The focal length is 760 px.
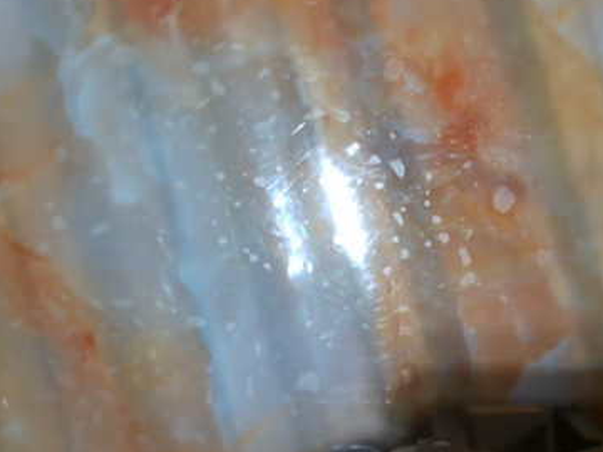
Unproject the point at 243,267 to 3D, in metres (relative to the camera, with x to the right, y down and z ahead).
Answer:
(-0.017, 0.012, 0.228)

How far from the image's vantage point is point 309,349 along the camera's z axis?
0.224 m

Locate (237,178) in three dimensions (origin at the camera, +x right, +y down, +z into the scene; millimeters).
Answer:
(-19, -14, 230)

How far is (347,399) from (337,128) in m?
0.081

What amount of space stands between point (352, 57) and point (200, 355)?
0.100 metres

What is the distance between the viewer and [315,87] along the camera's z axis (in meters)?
0.231

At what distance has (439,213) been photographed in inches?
8.81

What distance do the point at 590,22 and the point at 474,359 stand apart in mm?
108

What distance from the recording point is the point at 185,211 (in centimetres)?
23.1

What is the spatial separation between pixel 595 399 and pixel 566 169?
6.9cm

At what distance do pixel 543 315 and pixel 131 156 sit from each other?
131 mm

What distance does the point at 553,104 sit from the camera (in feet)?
0.732

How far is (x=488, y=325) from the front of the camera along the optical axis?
219 millimetres

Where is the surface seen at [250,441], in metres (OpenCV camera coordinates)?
(-0.015, 0.063, 0.222)

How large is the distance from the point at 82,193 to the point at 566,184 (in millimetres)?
144

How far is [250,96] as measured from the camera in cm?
23.2

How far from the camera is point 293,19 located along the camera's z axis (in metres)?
0.233

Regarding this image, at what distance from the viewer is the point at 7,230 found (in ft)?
0.768
